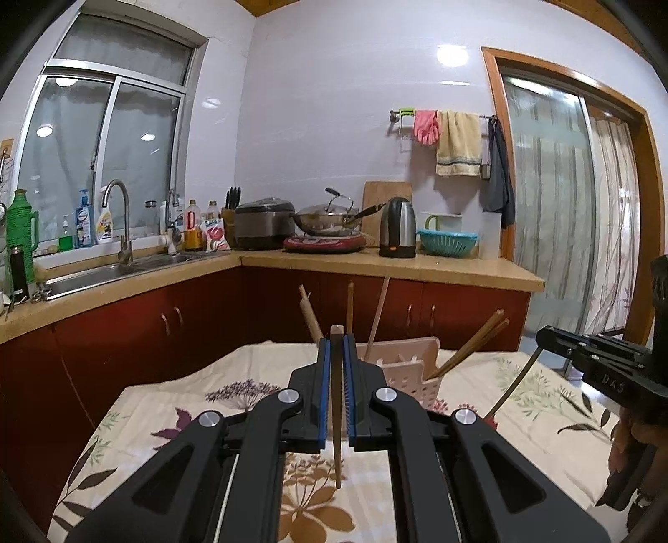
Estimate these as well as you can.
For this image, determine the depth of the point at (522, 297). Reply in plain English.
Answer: In this image, the depth of the point at (522, 297) is roughly 65.8 centimeters.
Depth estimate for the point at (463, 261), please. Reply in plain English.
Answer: The picture puts the point at (463, 261) at a depth of 91.0 centimeters.
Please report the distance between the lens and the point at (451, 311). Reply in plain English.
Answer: Relative to the camera, the point at (451, 311) sits at a depth of 75.8 centimeters.
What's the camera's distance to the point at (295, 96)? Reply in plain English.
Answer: The depth of the point at (295, 96) is 133.9 centimeters.
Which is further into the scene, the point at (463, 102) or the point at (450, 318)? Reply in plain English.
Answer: Looking at the point at (463, 102) and the point at (450, 318), the one further back is the point at (463, 102).
